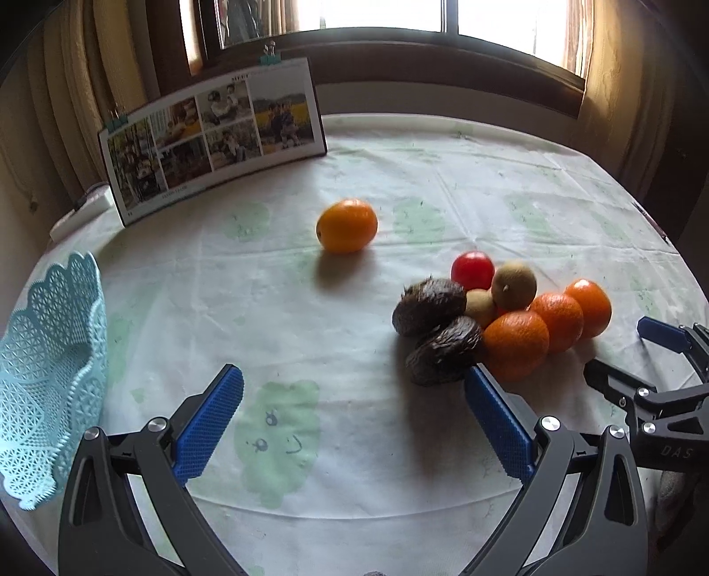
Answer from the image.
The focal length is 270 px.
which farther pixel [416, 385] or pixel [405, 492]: Pixel [416, 385]
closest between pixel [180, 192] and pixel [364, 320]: Pixel [364, 320]
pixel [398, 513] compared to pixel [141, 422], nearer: Pixel [398, 513]
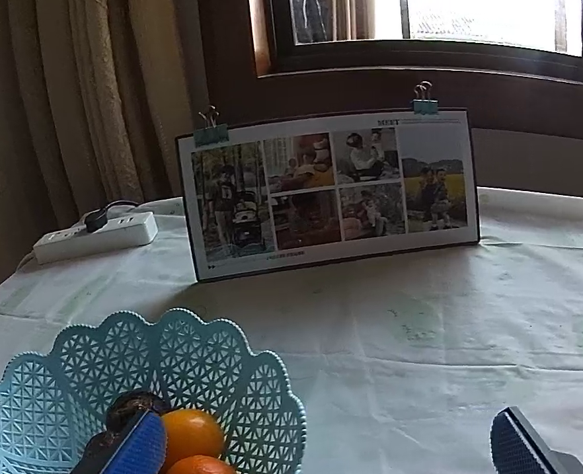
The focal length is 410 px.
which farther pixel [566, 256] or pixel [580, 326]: Pixel [566, 256]
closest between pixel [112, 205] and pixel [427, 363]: Pixel [427, 363]
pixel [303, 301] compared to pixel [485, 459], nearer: Pixel [485, 459]
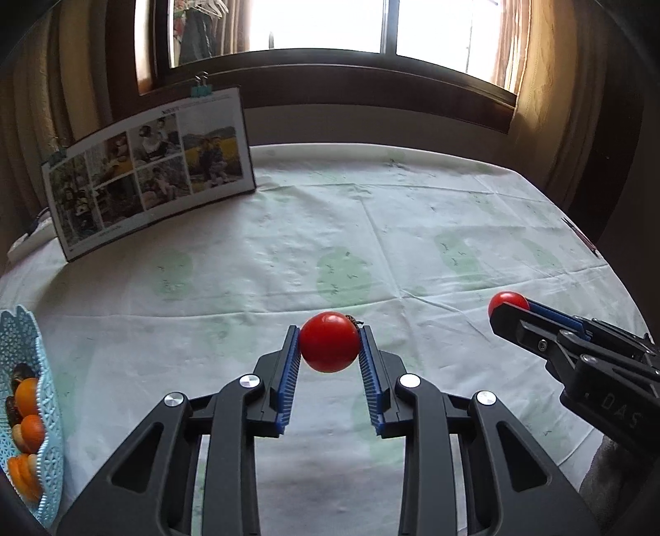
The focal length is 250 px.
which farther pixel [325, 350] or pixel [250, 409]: Pixel [325, 350]
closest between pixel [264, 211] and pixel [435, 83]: Pixel [264, 211]
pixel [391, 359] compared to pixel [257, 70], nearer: Pixel [391, 359]
